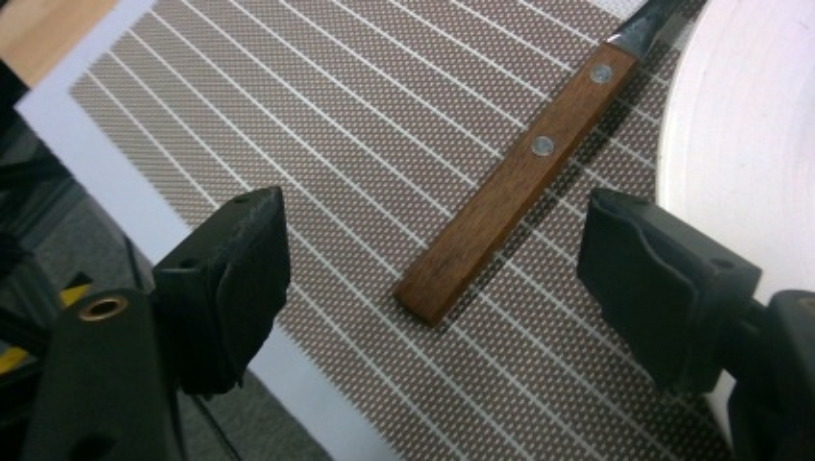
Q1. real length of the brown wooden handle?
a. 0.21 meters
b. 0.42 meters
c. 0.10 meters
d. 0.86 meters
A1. c

